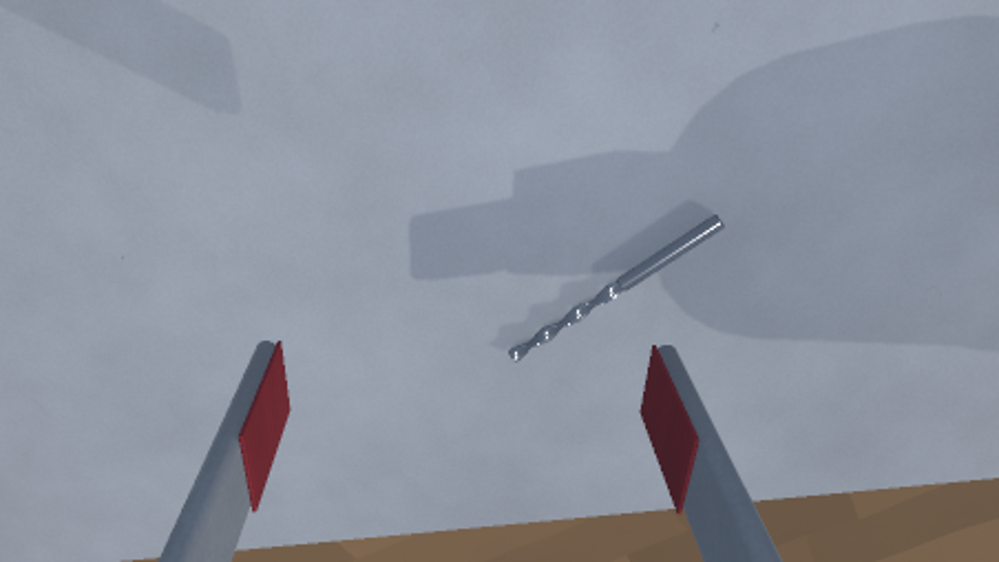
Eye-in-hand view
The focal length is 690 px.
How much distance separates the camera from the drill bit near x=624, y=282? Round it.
~18 cm

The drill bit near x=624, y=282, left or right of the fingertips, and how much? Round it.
4 cm right

